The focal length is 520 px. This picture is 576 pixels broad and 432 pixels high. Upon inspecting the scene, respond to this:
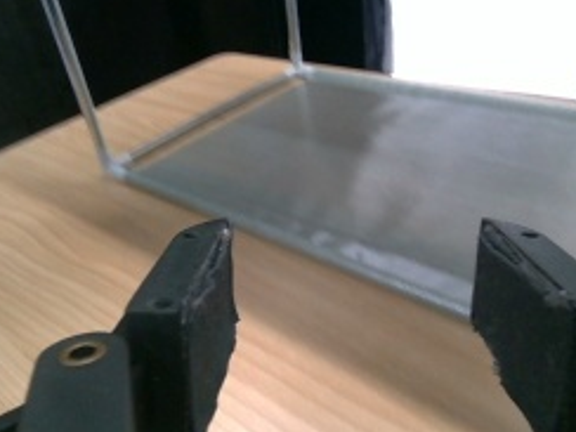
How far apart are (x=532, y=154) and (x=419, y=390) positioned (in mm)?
234

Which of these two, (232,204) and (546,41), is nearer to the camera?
(232,204)

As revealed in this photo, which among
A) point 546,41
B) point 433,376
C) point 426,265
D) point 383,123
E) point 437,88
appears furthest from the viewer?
point 546,41

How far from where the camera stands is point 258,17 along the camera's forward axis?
1.80m

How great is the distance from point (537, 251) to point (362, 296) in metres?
0.21

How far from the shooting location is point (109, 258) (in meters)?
0.36

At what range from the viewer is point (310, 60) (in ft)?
6.06

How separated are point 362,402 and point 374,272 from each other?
87mm

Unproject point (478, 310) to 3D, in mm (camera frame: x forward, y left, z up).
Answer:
(99, -37, -19)

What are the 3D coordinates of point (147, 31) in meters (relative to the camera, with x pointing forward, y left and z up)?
(1.501, 0.400, 0.528)

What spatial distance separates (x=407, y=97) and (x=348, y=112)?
6.1 centimetres

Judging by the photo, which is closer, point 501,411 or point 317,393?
point 501,411

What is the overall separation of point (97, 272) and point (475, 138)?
1.007 ft

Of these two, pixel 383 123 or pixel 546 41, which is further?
pixel 546 41

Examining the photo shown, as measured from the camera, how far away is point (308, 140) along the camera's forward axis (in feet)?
1.50

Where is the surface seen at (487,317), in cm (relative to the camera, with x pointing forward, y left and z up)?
(9.4, -3.7, -1.9)

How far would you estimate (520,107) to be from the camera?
17.52 inches

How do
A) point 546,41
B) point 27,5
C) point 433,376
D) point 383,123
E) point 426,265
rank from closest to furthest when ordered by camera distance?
point 433,376
point 426,265
point 383,123
point 27,5
point 546,41

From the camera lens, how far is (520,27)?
1.79 m

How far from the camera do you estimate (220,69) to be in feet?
2.17

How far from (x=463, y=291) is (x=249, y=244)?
144mm

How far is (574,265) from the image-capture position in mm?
80

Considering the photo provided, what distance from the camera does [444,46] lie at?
6.503ft
